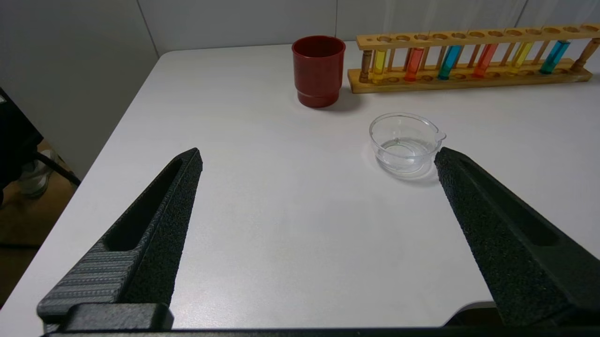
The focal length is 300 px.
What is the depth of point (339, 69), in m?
0.452
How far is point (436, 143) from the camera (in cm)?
39.5
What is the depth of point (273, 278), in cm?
28.8
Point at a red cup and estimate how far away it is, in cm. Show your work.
Pixel: (317, 49)
Opposite edges: (318, 35), (318, 107)
Span in pixels = 107 - 35 = 72 px
Physical span: about 11.3 cm
Depth = focal length * physical span / span in pixels = 300 * 11.3 / 72 = 47.1 cm
